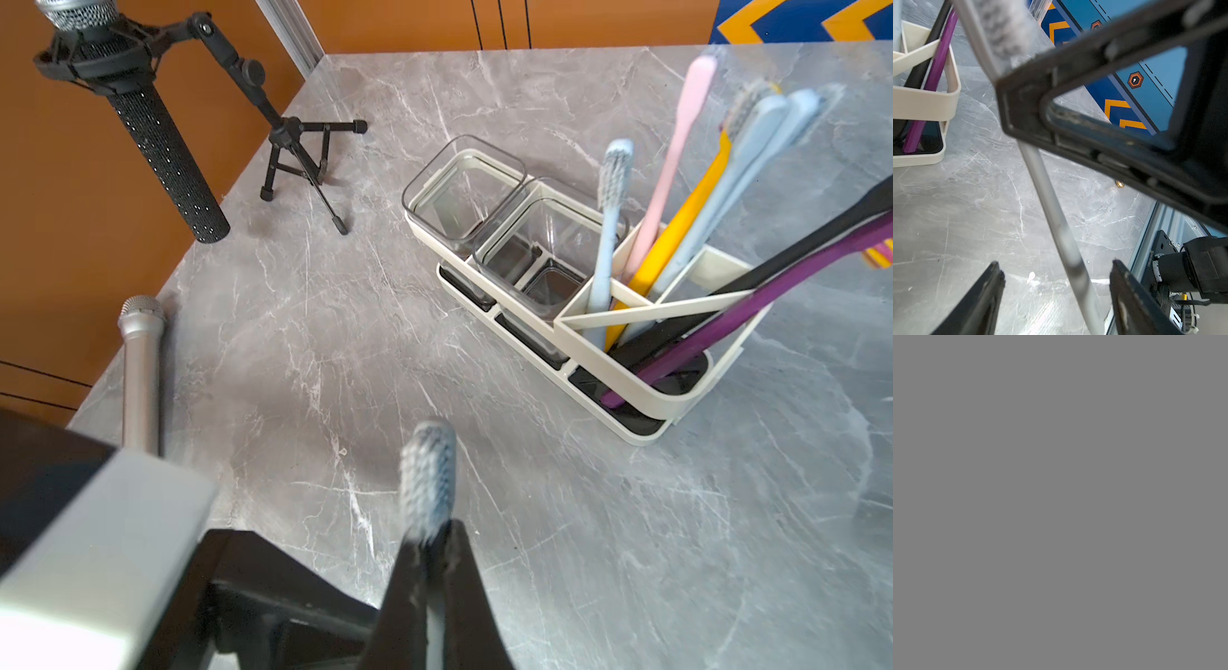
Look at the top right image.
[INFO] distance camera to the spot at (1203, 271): 29.8 cm.
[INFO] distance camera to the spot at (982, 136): 29.6 cm.
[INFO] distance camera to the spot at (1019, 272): 23.9 cm.
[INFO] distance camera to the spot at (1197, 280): 30.3 cm.
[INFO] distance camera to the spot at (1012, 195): 28.0 cm.
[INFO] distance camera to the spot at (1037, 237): 27.4 cm.
